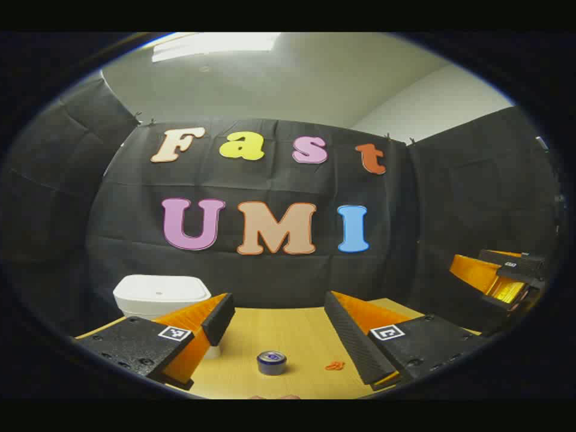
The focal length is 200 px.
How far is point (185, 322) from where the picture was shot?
0.268 ft

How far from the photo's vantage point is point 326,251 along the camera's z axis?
814mm

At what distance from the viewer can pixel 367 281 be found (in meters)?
0.79

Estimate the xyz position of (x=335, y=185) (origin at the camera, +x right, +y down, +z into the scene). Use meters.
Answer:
(0.221, -0.161, 0.858)

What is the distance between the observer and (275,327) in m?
0.58

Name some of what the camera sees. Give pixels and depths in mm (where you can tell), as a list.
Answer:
- pop can (272, 362)
- wooden desktop (287, 336): 521 mm

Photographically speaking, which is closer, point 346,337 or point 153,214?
point 346,337

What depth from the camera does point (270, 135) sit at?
3.082 feet

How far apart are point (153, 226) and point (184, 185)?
0.892 feet

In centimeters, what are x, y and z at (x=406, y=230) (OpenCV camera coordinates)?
(56.7, 7.4, 77.6)

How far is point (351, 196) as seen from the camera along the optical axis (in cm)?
84.4

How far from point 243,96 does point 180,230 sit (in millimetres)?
1440

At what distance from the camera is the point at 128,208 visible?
2.291 ft

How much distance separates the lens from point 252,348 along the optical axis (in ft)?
1.40

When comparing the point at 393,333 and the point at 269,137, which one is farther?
the point at 269,137

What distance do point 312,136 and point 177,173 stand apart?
748 mm

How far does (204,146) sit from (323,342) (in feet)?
3.60

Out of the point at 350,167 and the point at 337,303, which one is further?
the point at 350,167
